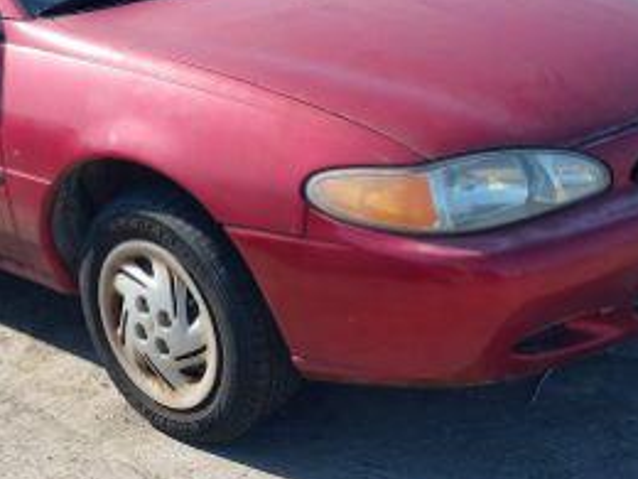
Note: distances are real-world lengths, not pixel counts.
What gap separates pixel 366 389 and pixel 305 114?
1.13 m

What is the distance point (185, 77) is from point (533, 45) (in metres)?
0.89

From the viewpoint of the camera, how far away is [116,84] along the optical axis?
3.38 metres

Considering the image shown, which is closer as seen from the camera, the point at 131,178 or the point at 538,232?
the point at 538,232

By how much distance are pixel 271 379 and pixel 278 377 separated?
0.02 m

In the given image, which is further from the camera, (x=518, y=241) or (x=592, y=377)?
(x=592, y=377)

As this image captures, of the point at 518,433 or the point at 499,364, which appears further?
the point at 518,433

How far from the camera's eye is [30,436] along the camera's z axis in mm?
3752

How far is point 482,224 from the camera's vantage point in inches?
117

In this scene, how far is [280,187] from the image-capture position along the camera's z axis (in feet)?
10.0

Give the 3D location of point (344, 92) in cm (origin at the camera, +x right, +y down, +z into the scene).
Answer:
(6, -35, 313)

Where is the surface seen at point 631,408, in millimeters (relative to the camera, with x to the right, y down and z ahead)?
(856, 468, 3704)

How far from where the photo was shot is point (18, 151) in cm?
365

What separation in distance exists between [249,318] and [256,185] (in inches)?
14.8

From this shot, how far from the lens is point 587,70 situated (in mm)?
3301

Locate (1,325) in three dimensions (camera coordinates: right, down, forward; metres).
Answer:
(-1.13, 0.31, 4.50)

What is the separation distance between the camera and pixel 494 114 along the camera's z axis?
121 inches

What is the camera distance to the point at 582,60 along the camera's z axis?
334 cm

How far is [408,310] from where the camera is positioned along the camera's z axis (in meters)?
3.01

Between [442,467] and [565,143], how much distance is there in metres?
0.96

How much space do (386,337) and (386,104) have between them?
1.80 feet
